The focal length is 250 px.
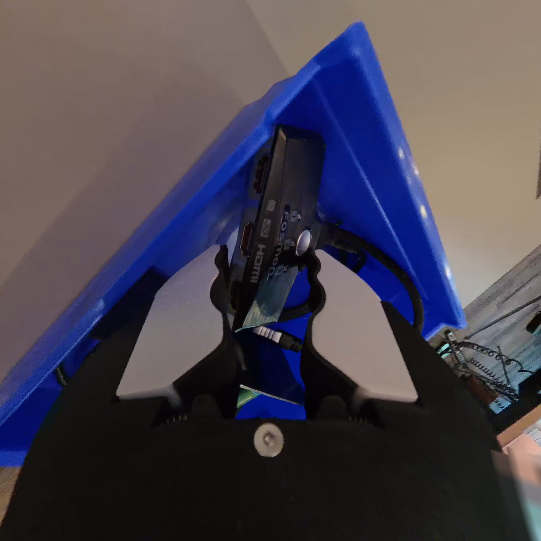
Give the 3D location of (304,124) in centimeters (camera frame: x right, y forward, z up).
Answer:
(1.5, 11.2, 6.6)

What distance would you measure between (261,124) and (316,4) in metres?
0.132

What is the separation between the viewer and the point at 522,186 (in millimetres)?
299

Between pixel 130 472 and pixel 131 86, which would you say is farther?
pixel 131 86

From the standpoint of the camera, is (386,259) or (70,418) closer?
(70,418)

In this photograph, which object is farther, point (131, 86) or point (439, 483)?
point (131, 86)

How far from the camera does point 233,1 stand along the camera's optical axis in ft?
0.420

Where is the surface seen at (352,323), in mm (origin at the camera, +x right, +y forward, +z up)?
(27, 81, -17)

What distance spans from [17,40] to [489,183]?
0.390 meters

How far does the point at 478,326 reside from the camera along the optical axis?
2.355 metres

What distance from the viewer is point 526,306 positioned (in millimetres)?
2535

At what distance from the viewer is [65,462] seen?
4.8 centimetres

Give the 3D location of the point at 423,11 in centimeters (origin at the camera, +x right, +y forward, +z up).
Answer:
(10.0, 16.3, 16.9)

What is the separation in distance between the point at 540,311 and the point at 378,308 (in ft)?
13.144

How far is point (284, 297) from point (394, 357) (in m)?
0.076

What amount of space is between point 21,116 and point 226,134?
100 mm

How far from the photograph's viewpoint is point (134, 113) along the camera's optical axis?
136mm

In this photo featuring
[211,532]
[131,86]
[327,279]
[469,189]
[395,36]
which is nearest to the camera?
[211,532]

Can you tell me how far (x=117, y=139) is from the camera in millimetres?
140

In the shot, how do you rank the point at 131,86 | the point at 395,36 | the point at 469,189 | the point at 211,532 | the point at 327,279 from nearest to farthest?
the point at 211,532 → the point at 327,279 → the point at 131,86 → the point at 395,36 → the point at 469,189

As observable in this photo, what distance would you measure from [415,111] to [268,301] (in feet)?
0.643

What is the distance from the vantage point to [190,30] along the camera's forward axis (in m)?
0.128

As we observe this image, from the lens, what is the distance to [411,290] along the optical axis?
0.177 metres
